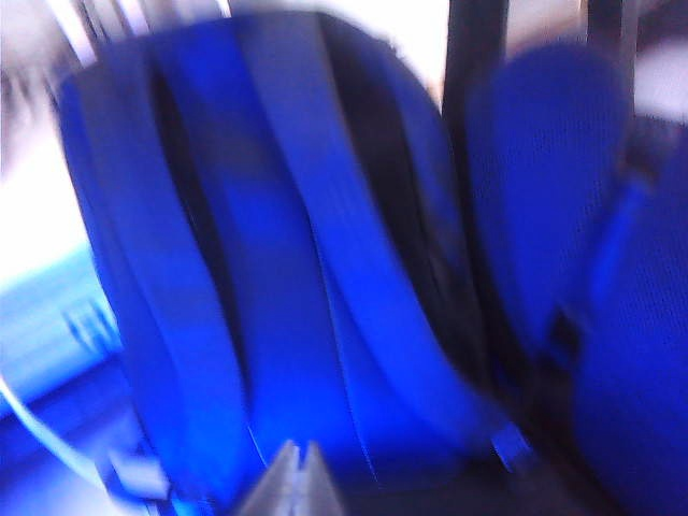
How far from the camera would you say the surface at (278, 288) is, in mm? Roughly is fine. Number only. 413
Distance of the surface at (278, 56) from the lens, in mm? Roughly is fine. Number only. 338
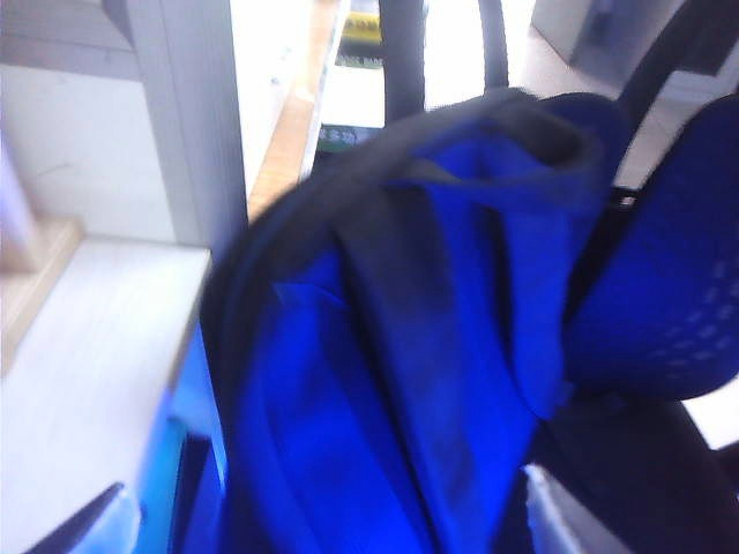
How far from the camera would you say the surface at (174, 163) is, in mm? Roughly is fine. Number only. 337
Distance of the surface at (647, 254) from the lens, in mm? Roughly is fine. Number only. 542
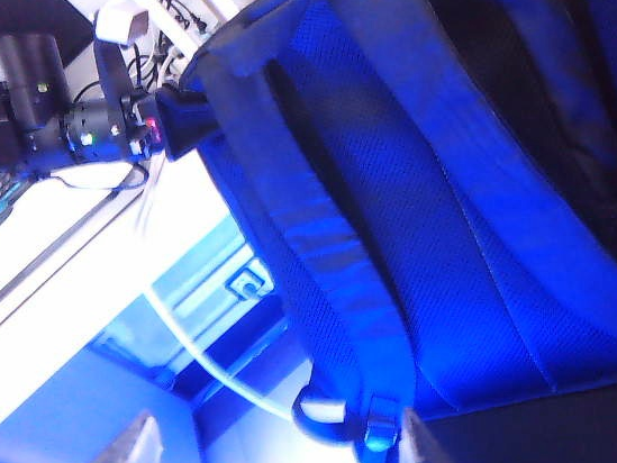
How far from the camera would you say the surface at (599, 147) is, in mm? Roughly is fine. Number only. 397
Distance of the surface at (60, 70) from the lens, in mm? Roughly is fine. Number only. 449
